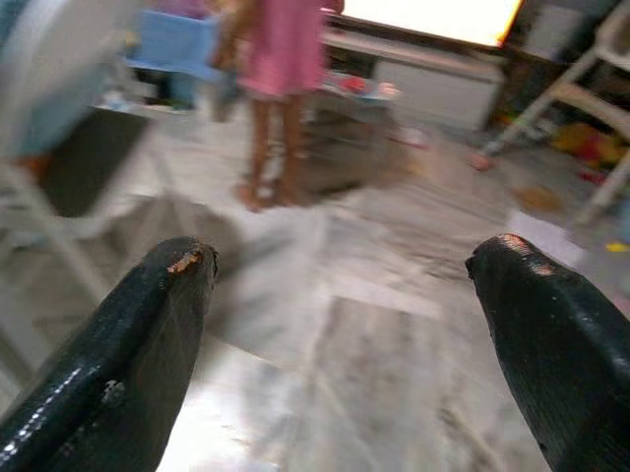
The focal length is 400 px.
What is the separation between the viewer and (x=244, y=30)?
3.002ft

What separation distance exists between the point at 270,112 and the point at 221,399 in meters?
0.74

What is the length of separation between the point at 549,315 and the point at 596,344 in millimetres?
11

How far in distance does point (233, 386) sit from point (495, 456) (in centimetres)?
58.0

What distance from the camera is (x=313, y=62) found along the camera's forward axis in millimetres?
1011

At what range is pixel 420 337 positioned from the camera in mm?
1044

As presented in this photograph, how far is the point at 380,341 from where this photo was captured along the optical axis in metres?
1.02

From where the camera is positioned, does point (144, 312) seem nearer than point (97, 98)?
Yes

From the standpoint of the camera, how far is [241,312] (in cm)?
102.5

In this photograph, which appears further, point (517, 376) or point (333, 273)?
point (333, 273)

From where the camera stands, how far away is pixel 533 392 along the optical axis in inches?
3.07

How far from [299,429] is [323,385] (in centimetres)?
10.9

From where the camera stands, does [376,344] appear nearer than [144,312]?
No

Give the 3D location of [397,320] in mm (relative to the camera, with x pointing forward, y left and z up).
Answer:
(1076, -221, -236)

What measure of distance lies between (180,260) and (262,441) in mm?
851

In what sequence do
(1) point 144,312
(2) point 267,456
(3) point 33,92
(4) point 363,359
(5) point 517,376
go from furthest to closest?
(4) point 363,359 → (2) point 267,456 → (3) point 33,92 → (5) point 517,376 → (1) point 144,312

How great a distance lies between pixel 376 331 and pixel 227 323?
0.38 meters

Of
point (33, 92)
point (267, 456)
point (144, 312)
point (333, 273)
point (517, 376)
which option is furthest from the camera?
point (333, 273)

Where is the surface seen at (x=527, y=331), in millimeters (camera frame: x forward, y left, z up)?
(78, -41, -20)

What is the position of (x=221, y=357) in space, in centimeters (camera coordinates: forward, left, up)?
(92.8, 21.4, -29.0)

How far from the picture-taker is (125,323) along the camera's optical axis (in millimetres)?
61

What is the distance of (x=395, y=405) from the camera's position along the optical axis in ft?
2.96

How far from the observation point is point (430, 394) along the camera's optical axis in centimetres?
93.3
